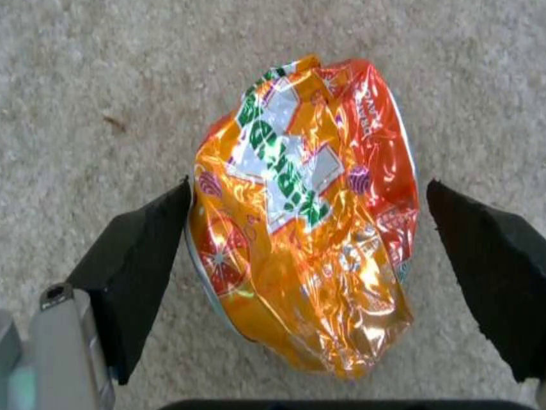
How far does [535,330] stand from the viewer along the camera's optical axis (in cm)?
7.5

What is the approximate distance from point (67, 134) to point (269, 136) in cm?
11.1

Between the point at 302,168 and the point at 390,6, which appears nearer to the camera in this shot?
the point at 302,168

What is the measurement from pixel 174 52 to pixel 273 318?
11.2 centimetres

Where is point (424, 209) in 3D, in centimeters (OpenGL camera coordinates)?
(7.5, -0.2, -14.9)

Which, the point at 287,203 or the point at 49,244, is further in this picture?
the point at 49,244

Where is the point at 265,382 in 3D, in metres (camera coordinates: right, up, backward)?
(-0.003, -0.062, -0.147)

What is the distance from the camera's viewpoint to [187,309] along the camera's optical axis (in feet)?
0.490

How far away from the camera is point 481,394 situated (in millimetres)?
145

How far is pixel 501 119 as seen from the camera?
14.9 centimetres

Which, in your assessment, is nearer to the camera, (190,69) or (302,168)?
(302,168)

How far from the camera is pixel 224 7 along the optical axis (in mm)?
156

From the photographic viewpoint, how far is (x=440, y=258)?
14.8cm

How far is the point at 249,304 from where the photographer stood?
10.6cm

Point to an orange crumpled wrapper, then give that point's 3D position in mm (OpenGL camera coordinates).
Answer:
(309, 222), at (13, -4, -105)

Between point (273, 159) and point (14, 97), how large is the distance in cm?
14.1

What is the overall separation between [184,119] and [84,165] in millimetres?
52

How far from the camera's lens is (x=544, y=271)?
0.240ft
